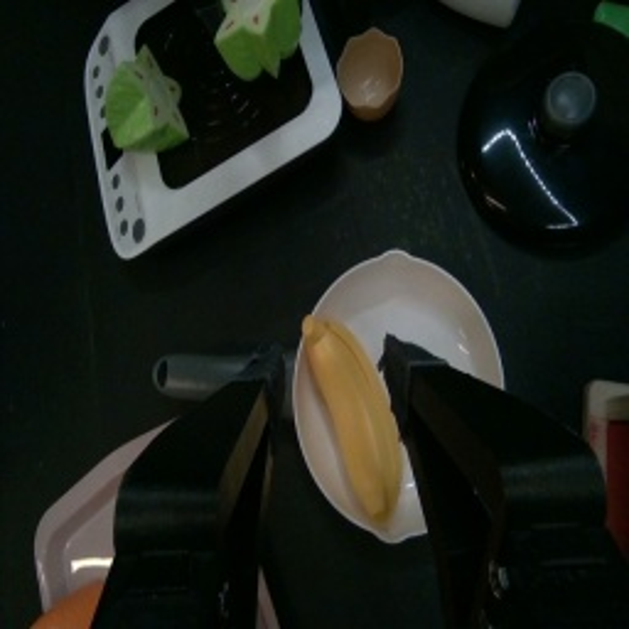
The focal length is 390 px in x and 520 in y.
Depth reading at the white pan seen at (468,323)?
approx. 10.4 inches
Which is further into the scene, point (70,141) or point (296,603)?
point (70,141)
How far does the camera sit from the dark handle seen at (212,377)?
approx. 11.1 inches
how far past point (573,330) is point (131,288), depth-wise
approx. 3.1 inches
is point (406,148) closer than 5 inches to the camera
no
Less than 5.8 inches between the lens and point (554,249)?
no
